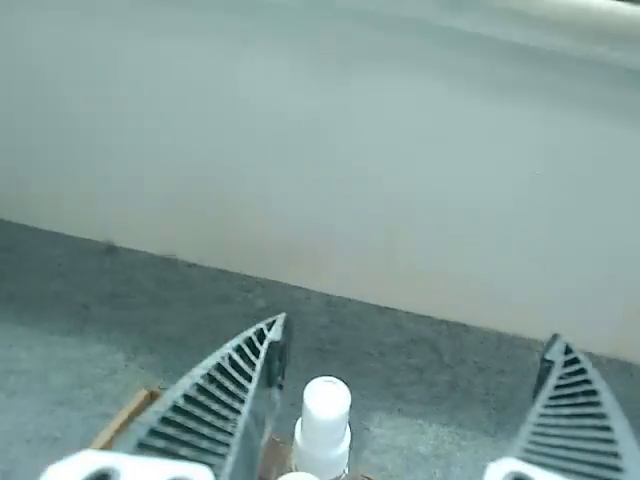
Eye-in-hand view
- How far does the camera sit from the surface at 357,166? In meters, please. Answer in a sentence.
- From the viewpoint of this photo, the surface at 357,166 is 0.348 meters away.
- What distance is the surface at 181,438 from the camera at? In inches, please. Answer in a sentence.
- The range from the camera to the surface at 181,438 is 3.2 inches.
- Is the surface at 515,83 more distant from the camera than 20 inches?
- No
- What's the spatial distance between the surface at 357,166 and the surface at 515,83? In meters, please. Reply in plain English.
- Straight-line distance, the surface at 357,166 to the surface at 515,83: 0.122 meters.
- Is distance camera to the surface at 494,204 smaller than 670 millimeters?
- Yes
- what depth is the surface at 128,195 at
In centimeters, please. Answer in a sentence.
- The surface at 128,195 is at a depth of 39.5 centimeters.
